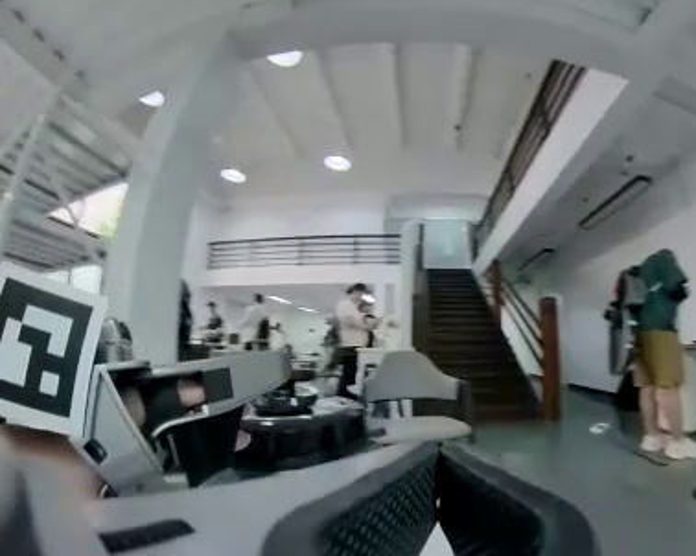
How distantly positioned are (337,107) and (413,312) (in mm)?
5368

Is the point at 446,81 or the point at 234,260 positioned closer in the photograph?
the point at 446,81

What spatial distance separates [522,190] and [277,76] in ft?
16.931

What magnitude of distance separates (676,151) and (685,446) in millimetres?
2590

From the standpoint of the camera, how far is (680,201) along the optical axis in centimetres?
134.7

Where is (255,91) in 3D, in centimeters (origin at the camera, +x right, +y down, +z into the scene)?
(-203.1, -368.0, 529.8)

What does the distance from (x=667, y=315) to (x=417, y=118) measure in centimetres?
635.6

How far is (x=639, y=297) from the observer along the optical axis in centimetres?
114.0

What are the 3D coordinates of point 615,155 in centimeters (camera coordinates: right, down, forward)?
(234.0, -126.7, 170.9)

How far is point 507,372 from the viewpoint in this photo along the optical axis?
280.3 centimetres

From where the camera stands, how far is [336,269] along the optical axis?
6590 mm

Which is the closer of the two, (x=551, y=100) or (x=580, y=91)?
(x=580, y=91)

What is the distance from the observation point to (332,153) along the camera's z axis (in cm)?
734.4

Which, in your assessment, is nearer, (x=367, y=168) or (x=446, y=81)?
(x=446, y=81)

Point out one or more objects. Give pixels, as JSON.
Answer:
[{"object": "cooker", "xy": [290, 431]}]

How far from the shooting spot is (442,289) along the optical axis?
5130mm

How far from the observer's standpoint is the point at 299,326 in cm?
697.7

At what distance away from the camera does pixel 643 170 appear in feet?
5.536
